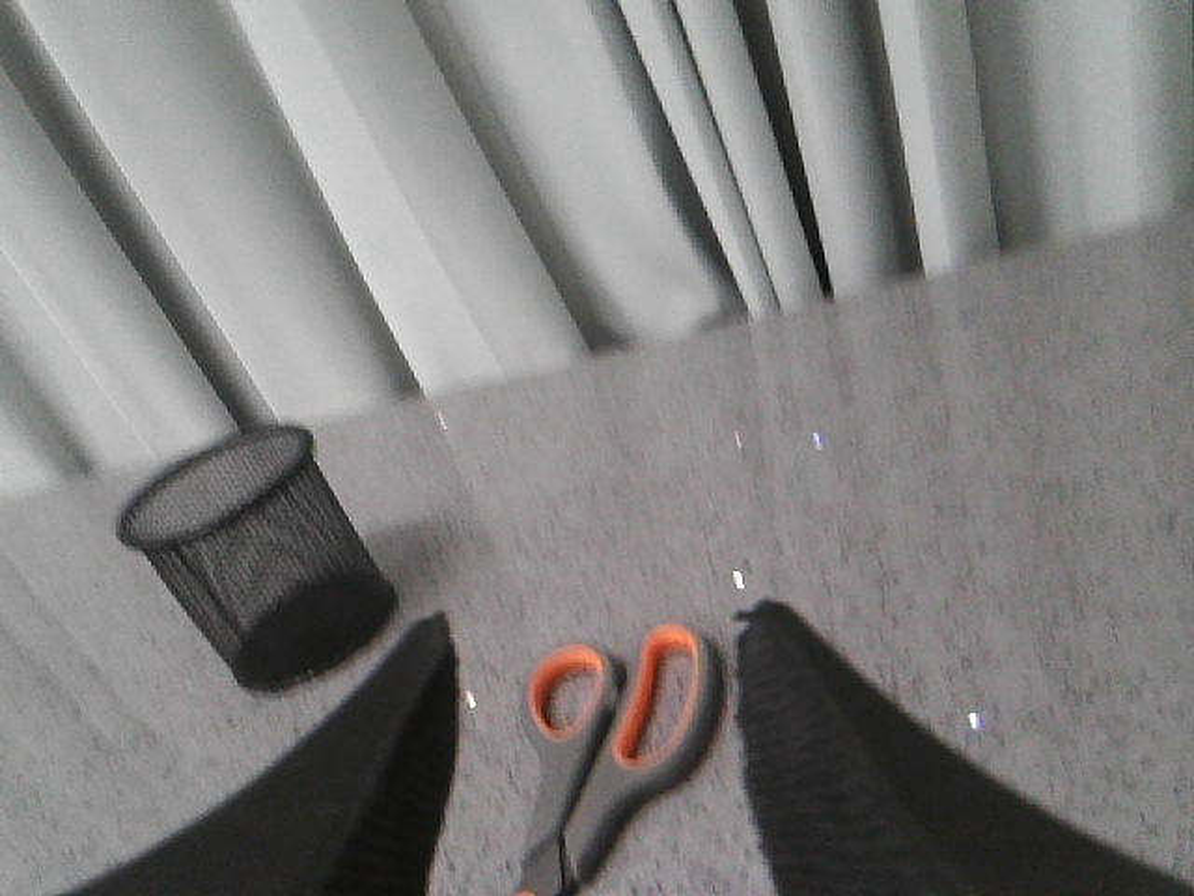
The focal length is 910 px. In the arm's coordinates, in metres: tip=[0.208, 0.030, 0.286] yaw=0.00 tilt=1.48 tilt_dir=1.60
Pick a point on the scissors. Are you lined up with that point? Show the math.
Scissors: pixel (599, 779)
Spot straight below the gripper: below the image
Gap right in the image ≈ -0.057 m
Gap up in the image ≈ 0.133 m
Image right, in the arm's axes = (cos(yaw), sin(yaw)) = (cos(0.00), sin(0.00)) = (1.000, 0.000)
Image up, in the arm's axes = (-sin(yaw), cos(yaw)) = (0.000, 1.000)
Move = gap right · image right + gap up · image up = -0.057 · (1.000, 0.000) + 0.133 · (0.000, 1.000) = (-0.057, 0.133) m
Target = tip + move = (0.208, 0.030) + (-0.057, 0.133) = (0.151, 0.163) m
Length of the move = √((-0.057)² + 0.133²) = 0.145 m
Lined up (within 0.02 m)? 0.145 ≥ 0.02, so no
